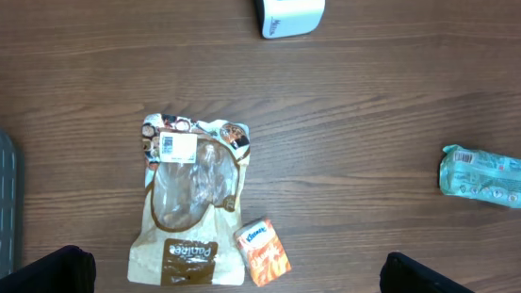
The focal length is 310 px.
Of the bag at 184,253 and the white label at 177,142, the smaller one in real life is the white label.
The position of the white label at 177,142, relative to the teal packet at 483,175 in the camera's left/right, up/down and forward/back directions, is 44.0 centimetres left, 4.7 centimetres up and 3.3 centimetres back.
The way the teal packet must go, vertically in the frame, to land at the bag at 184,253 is down.
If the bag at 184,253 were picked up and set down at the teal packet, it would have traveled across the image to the right.
